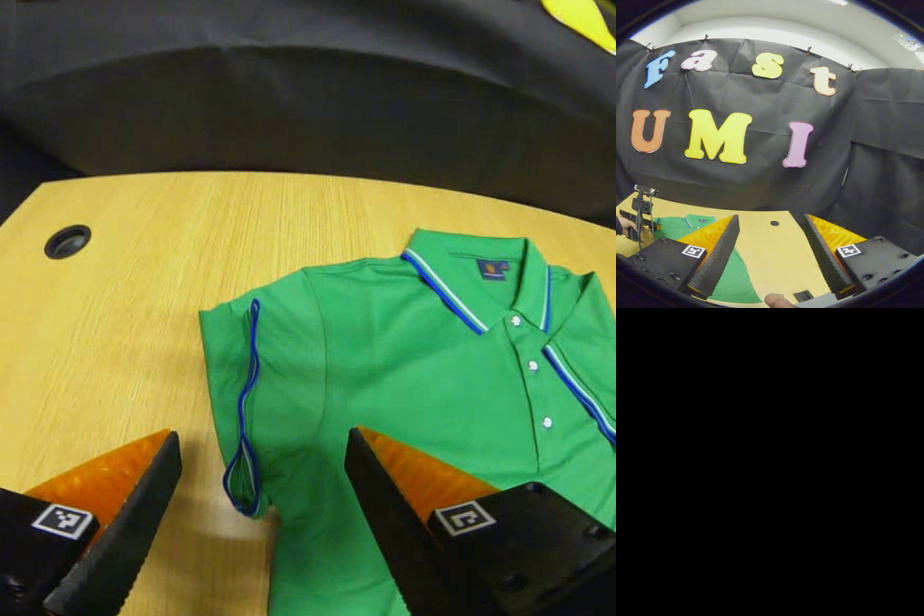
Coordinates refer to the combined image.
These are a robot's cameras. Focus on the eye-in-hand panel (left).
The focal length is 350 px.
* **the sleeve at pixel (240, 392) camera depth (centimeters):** 19.6
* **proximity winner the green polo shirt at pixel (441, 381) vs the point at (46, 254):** green polo shirt at pixel (441, 381)
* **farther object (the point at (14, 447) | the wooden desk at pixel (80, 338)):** wooden desk at pixel (80, 338)
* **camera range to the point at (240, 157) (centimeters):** 34.7
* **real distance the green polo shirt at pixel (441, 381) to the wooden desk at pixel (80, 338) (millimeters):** 261
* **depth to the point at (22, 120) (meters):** 0.238
